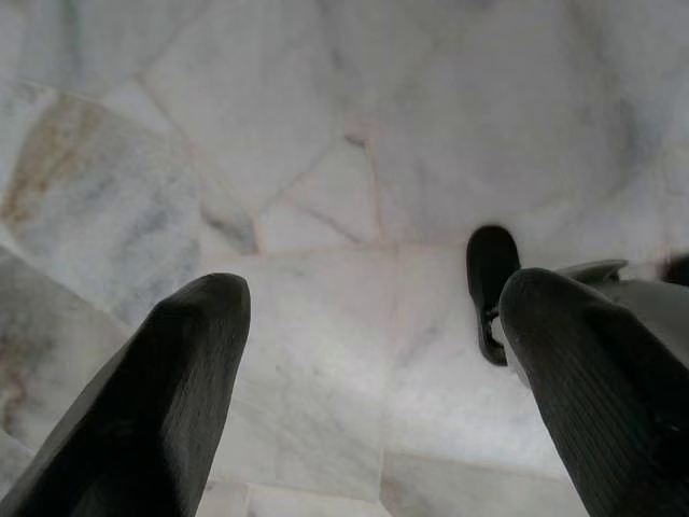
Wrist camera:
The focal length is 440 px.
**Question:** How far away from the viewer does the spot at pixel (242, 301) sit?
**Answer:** 10.1 centimetres.

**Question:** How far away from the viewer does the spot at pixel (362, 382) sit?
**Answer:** 68.7 centimetres.

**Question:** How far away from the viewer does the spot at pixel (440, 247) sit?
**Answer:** 65.2 centimetres.

